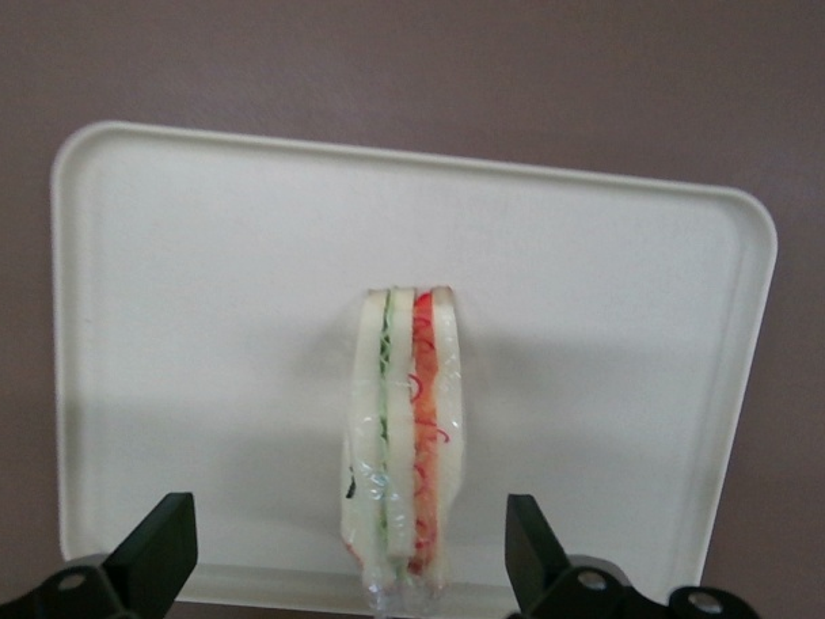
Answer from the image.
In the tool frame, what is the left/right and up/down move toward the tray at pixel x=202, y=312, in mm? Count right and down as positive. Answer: -91, -42
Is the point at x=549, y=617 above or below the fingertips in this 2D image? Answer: below
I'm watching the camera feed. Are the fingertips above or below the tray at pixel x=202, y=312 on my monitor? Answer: below
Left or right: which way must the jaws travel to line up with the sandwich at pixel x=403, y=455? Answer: right
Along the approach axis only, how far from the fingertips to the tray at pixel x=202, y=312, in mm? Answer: 132
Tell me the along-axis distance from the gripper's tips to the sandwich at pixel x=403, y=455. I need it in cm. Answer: 7.5
